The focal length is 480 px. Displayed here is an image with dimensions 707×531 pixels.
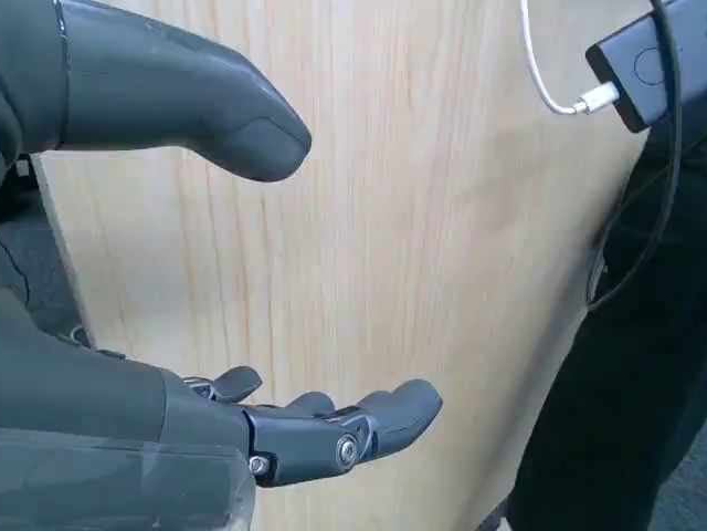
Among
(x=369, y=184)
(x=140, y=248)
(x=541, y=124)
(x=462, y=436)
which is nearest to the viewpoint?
(x=140, y=248)

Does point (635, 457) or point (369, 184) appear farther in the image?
point (635, 457)

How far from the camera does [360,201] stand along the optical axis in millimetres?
277

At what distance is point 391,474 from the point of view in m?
0.461

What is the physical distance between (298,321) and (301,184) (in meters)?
0.084

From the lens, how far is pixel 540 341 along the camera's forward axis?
0.601 metres

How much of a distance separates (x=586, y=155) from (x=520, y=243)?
0.114 m

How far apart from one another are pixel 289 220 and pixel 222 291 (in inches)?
1.96

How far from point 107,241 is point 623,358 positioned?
46.9 centimetres

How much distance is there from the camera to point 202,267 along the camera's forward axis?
21.8 centimetres

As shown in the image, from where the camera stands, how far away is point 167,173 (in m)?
0.189

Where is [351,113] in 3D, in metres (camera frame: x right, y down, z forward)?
(-0.001, -0.078, 0.246)

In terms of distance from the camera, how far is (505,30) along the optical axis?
0.308 m

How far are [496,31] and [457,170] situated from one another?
0.286 feet

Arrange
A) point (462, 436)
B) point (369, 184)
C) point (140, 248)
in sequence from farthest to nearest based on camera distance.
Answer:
1. point (462, 436)
2. point (369, 184)
3. point (140, 248)

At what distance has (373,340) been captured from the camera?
0.345 meters

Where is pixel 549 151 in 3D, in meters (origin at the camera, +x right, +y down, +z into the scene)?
(0.164, -0.097, 0.418)

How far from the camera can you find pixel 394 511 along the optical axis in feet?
1.667

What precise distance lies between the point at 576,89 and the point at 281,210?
30.4 centimetres

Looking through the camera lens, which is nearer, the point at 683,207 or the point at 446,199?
the point at 446,199

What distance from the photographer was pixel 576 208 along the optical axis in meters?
0.515

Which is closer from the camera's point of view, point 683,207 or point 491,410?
point 683,207

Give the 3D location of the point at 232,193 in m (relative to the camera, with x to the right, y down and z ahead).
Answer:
(-0.055, -0.033, 0.214)
